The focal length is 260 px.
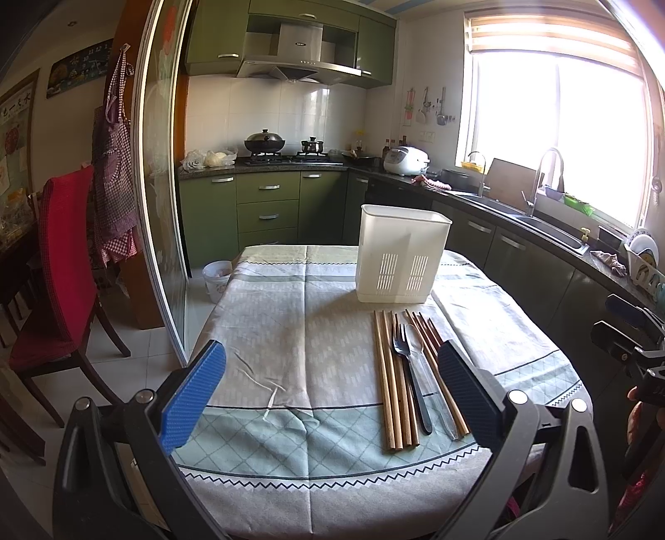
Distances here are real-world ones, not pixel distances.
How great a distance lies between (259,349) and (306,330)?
76 millimetres

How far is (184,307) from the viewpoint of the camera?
136.2cm

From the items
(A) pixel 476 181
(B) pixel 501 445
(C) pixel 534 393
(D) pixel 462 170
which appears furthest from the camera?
(D) pixel 462 170

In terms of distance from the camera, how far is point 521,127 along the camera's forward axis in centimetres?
110.2

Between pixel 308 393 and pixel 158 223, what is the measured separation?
1030 mm

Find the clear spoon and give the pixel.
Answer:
[428, 386]

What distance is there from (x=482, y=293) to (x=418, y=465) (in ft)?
1.347

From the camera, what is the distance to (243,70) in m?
1.406

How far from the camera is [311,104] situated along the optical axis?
77.46 inches

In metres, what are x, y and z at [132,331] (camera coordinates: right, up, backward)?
(-1.173, -0.349, -1.155)

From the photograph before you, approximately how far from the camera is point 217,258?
1.757 metres

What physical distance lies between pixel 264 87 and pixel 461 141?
1650mm

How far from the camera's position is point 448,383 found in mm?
94

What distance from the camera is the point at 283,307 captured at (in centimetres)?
40.7

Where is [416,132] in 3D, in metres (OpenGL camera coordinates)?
(0.709, 1.153, -1.802)

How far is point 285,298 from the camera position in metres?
0.427

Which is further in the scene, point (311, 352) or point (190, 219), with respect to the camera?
point (190, 219)

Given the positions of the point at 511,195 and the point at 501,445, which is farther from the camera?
the point at 511,195
